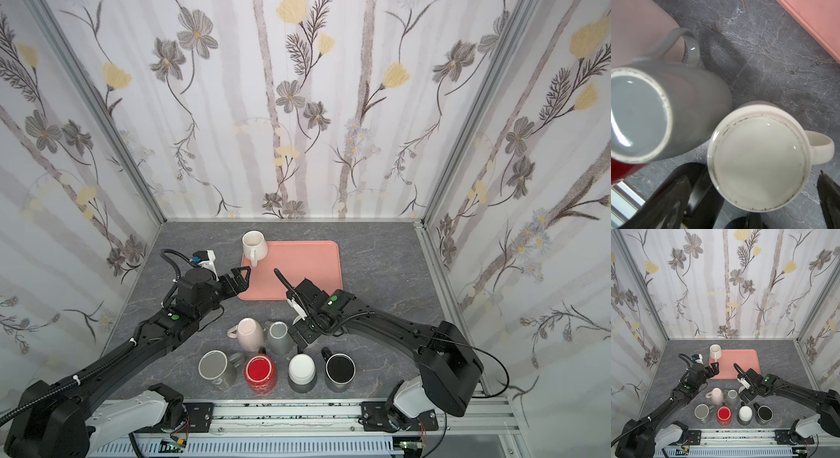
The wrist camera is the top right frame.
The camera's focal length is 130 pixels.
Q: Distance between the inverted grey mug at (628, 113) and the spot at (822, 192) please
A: The real-world distance between the inverted grey mug at (628, 113) and the spot at (822, 192) is approximately 13.5 centimeters.
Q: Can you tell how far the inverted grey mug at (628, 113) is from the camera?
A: The z-distance from the camera to the inverted grey mug at (628, 113) is 9.0 centimeters.
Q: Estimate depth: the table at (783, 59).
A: The table at (783, 59) has a depth from the camera of 15.1 centimeters.
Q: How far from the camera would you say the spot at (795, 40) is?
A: Looking through the camera, the spot at (795, 40) is about 14.4 centimeters away.
